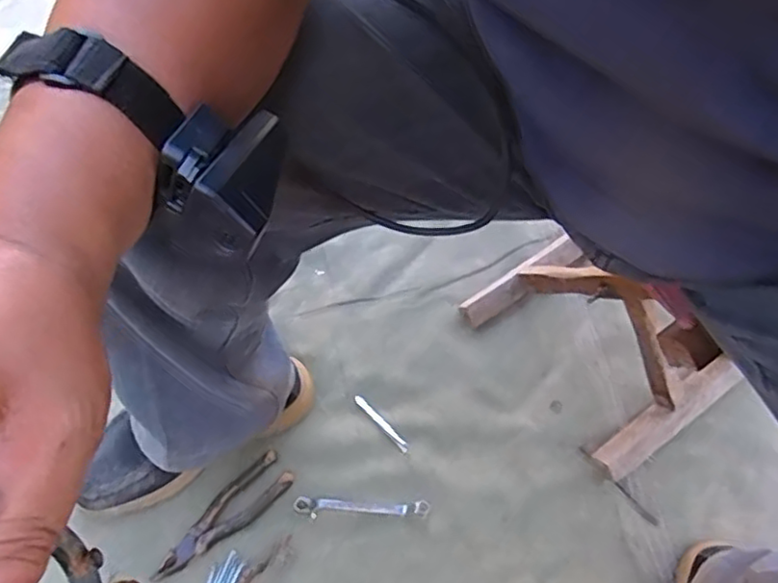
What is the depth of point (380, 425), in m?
0.749
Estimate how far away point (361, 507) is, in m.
0.697
